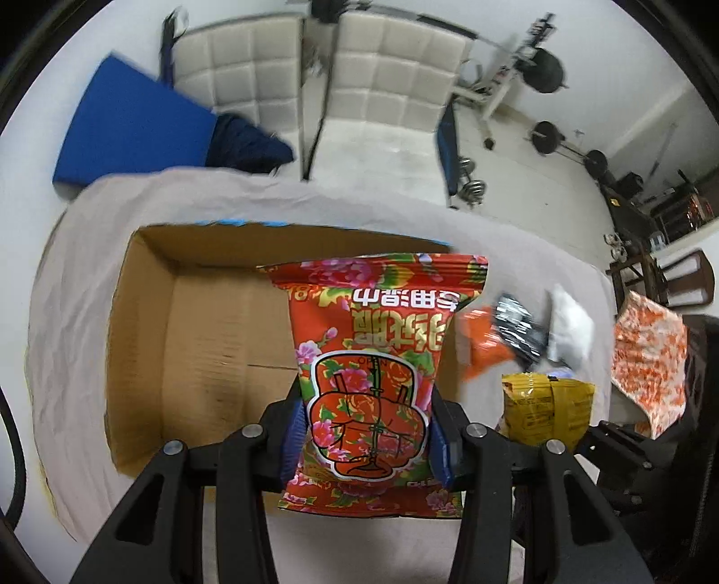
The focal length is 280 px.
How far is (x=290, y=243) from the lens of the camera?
256 mm

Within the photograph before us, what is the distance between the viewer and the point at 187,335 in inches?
11.22

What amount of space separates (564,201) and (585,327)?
6.094 ft

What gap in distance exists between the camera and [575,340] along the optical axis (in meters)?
0.326

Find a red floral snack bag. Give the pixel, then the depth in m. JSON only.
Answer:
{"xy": [377, 360], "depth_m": 0.087}

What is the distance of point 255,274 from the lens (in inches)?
12.41

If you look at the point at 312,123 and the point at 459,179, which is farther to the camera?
the point at 459,179

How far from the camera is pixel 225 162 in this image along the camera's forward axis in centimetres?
60.4

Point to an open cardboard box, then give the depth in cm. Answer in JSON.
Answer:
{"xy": [148, 332], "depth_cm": 24.1}

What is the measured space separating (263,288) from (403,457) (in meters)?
0.271

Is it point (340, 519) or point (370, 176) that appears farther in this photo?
point (370, 176)

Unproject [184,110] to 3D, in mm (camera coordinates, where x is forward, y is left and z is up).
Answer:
(450, 434, 481)

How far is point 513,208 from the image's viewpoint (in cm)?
137.8

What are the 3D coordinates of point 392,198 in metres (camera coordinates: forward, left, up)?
(0.369, -0.045, 0.151)

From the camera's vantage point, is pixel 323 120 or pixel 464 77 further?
pixel 464 77

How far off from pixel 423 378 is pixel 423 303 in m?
0.024

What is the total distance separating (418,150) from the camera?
80.3 cm

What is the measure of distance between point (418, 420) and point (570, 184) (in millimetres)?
2524

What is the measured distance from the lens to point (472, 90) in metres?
1.447
